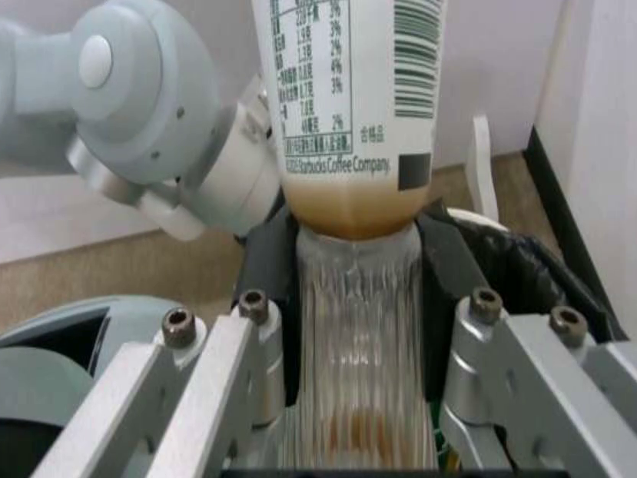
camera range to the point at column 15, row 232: 86.0 centimeters
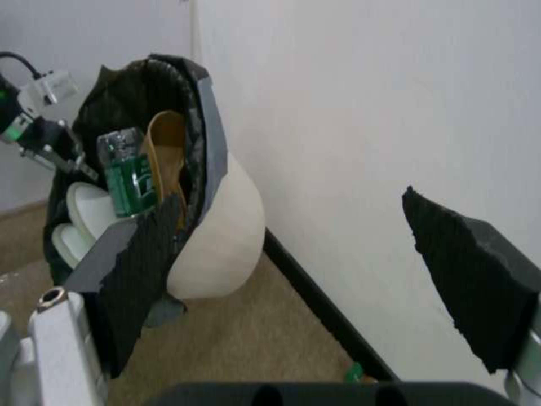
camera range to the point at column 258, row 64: 56.8 centimeters
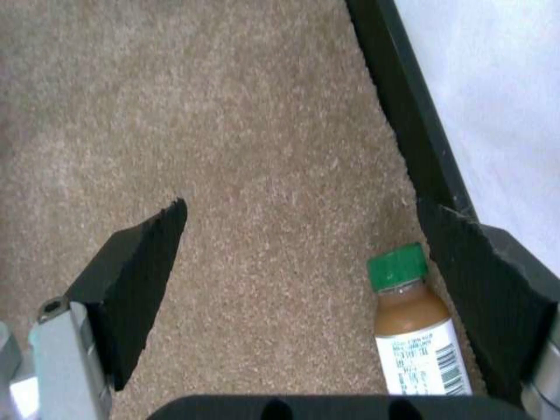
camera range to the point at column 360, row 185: 25.3 centimeters
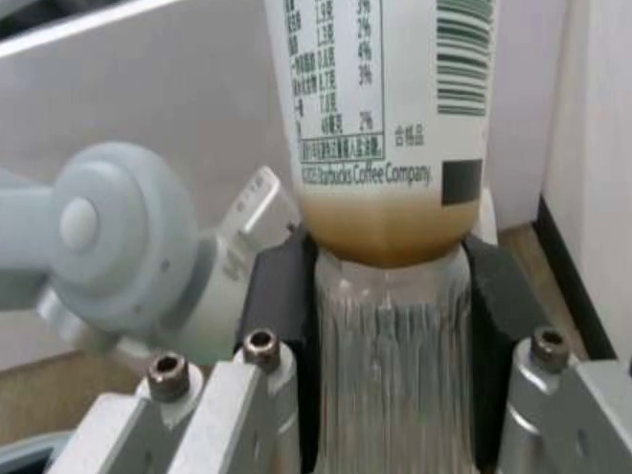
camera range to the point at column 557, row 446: 8.0 centimeters
